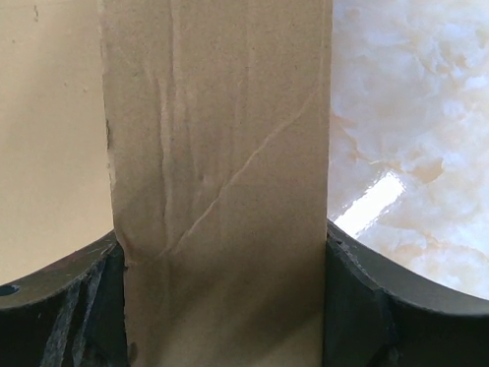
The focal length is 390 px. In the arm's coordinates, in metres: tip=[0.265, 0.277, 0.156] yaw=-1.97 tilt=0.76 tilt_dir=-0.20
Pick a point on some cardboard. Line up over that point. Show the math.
Cardboard: at (215, 13)
Going straight down, the gripper lands at: (229, 216)
Gap right in the picture ≈ 0.004 m
Gap up in the picture ≈ 0.065 m
Picture right, in the arm's axes = (cos(yaw), sin(yaw)) = (cos(-1.97), sin(-1.97)) = (-0.389, -0.921)
Picture up, in the arm's axes = (-sin(yaw), cos(yaw)) = (0.921, -0.389)
Move = gap right · picture right + gap up · picture up = 0.004 · (-0.389, -0.921) + 0.065 · (0.921, -0.389) = (0.058, -0.029) m
New position = tip + move = (0.265, 0.277) + (0.058, -0.029) = (0.323, 0.248) m
Length of the move = √(0.058² + (-0.029)²) = 0.065 m
Already lined up (within 0.02 m)? 0.065 ≥ 0.02, so no
